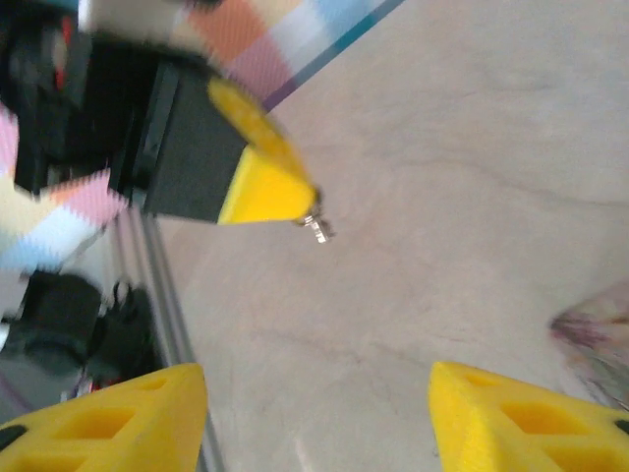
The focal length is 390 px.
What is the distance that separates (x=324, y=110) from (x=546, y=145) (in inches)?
11.54

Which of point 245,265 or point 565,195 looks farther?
point 245,265

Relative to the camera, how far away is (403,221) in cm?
38.2

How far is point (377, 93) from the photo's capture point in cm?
50.9

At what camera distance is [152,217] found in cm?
62.2

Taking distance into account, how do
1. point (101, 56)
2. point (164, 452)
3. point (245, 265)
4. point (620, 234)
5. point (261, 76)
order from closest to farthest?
point (164, 452)
point (101, 56)
point (620, 234)
point (245, 265)
point (261, 76)

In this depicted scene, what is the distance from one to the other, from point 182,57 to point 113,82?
0.116 feet

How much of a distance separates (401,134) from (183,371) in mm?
415

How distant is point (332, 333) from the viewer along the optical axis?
35.4cm

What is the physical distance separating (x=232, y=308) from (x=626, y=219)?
365 mm

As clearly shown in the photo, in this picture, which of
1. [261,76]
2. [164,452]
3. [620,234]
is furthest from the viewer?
[261,76]

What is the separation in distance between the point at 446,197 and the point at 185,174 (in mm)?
286

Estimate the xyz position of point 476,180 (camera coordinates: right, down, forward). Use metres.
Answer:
(0.159, -0.054, 0.367)

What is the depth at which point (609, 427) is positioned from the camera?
6.0cm

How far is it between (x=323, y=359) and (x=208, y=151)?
0.247m

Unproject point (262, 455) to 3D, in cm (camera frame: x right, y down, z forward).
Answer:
(-4.0, 18.4, 32.3)

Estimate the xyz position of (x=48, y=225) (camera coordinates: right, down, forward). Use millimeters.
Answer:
(-433, -19, 635)

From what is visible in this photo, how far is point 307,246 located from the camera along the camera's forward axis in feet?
1.396

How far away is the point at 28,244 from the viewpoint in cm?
63.8

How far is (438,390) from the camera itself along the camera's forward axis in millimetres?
86

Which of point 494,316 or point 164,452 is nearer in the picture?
point 164,452

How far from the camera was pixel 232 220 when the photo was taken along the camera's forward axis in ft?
0.515

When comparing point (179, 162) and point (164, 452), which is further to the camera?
point (179, 162)
